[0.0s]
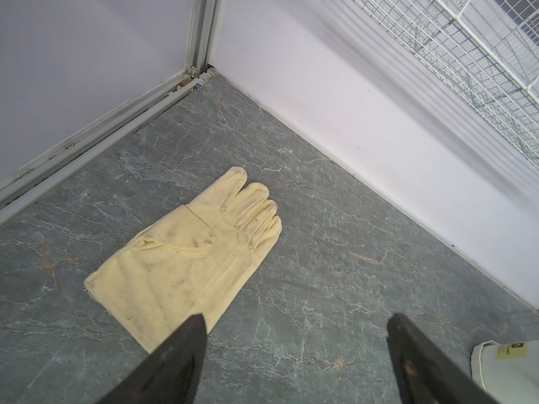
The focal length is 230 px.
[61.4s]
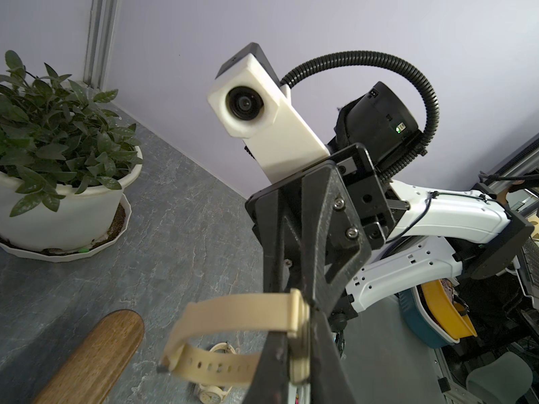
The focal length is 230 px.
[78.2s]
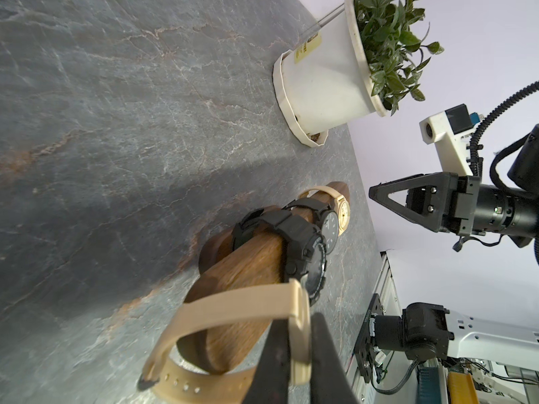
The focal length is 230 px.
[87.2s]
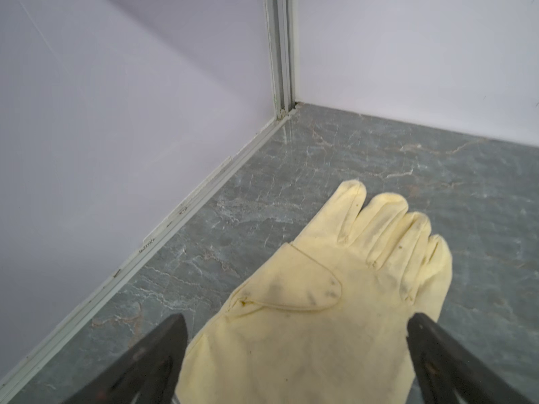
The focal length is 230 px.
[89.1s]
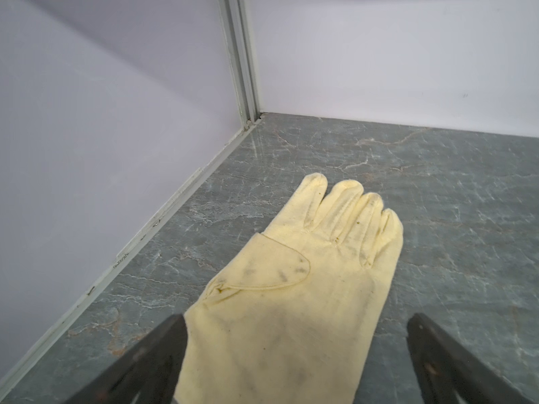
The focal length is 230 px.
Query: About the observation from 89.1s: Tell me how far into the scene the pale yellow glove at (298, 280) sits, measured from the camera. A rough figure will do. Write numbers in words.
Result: twenty centimetres
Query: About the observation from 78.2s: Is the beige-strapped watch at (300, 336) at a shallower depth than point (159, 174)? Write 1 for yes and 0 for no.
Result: 1
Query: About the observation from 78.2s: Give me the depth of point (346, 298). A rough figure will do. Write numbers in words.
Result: forty-three centimetres
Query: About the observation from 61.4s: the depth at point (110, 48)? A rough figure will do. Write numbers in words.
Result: sixty-four centimetres
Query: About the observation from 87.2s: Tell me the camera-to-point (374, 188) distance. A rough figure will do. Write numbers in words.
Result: twenty-seven centimetres
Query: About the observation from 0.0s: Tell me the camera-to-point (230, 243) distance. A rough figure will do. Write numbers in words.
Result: thirty-three centimetres
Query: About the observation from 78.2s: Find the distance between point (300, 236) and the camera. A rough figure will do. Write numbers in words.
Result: sixteen centimetres
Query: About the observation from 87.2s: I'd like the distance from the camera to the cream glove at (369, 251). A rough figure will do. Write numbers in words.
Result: twenty-one centimetres
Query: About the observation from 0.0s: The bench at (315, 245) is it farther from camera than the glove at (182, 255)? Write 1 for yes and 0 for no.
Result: 1
